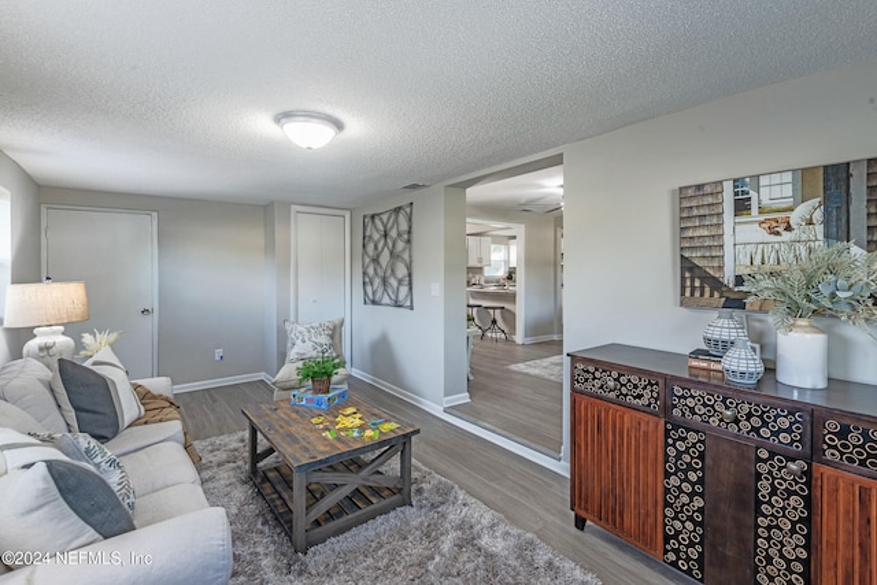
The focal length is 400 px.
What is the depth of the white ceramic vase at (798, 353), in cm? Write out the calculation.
Edges: (802, 318), (802, 388)
Real span ≈ 27.7 cm
Span in pixels = 388 − 318 = 70 px
Distance from the camera = focal length × real span / span in pixels = 400 × 27.7 / 70 = 158.3 cm
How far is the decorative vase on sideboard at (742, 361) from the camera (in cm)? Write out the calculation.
Edges: (742, 337), (742, 385)
Real span ≈ 19.4 cm
Span in pixels = 385 − 337 = 48 px
Distance from the camera = focal length × real span / span in pixels = 400 × 19.4 / 48 = 161.7 cm
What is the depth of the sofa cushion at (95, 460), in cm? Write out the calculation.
Edges: (30, 432), (134, 511)
Real span ≈ 45.3 cm
Span in pixels = √((134 − 30)² + (511 − 432)²) = 131 px
Distance from the camera = focal length × real span / span in pixels = 400 × 45.3 / 131 = 138.3 cm
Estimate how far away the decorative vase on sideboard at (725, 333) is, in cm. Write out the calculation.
Edges: (705, 348), (742, 320)
Real span ≈ 21.7 cm
Span in pixels = √((742 − 705)² + (348 − 320)²) = 46 px
Distance from the camera = focal length × real span / span in pixels = 400 × 21.7 / 46 = 188.7 cm
